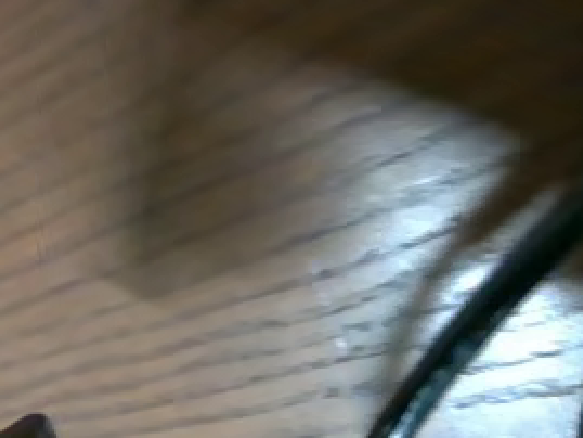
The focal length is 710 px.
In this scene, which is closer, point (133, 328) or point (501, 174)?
point (501, 174)

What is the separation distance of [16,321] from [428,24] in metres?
0.089

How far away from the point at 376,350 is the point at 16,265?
2.45 inches

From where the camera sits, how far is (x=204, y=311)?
0.107m

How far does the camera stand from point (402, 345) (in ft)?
0.317

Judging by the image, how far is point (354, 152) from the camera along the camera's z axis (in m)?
0.087

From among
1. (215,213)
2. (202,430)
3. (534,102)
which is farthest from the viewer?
(202,430)

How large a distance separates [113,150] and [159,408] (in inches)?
1.85

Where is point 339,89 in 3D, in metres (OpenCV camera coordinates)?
(0.006, -0.015, 0.084)

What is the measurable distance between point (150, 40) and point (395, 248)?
41 millimetres

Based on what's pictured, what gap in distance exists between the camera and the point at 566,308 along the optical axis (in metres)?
0.085

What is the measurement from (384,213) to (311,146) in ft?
0.041

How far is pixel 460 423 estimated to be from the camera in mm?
99

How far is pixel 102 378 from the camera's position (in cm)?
12.3

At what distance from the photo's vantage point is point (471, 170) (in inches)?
3.24

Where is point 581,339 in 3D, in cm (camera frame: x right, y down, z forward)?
(3.6, 1.5, 8.6)

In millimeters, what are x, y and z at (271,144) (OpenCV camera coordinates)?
(-2, -10, 91)

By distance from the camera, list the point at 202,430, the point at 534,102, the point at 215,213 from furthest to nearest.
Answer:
1. the point at 202,430
2. the point at 215,213
3. the point at 534,102

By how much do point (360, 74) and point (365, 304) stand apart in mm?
32

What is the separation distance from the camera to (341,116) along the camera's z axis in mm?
86

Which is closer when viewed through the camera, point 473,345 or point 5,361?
point 473,345

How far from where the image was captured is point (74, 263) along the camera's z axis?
0.113 meters
